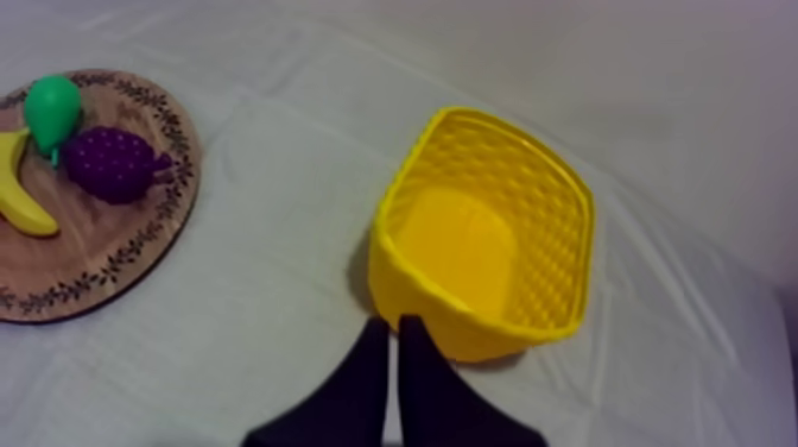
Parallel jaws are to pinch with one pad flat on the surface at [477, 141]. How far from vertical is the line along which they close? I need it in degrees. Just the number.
84
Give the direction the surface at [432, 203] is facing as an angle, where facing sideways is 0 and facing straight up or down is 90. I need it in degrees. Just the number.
85
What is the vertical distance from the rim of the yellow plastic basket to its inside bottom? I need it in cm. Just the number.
10.3
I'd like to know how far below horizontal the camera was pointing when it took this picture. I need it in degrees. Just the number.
51
